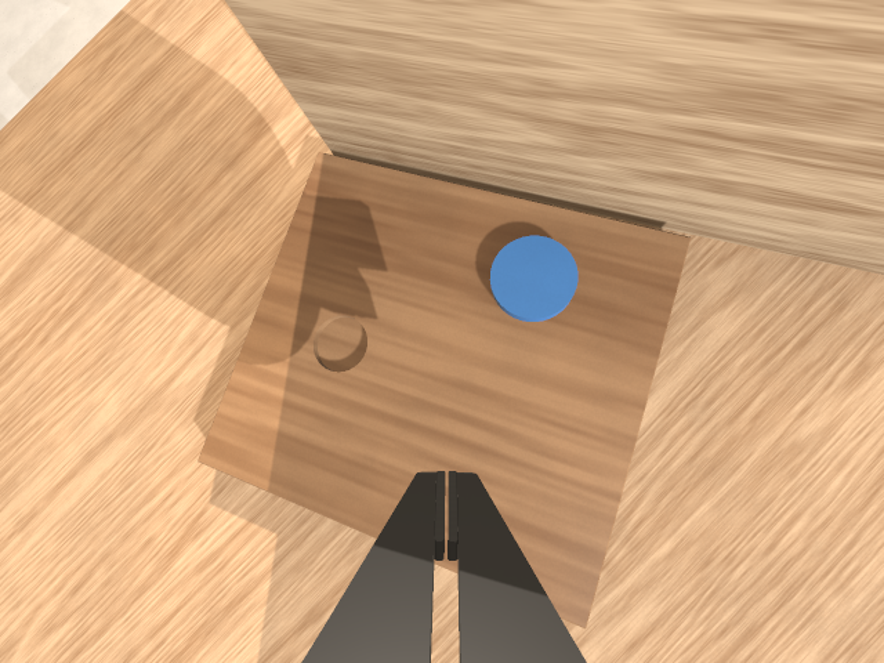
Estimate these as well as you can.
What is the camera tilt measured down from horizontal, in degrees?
77 deg

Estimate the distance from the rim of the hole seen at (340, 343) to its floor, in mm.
4 millimetres

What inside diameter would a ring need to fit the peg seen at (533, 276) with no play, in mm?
32 millimetres

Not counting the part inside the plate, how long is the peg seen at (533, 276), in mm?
6 millimetres

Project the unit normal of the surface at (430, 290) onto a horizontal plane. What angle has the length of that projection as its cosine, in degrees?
90 deg

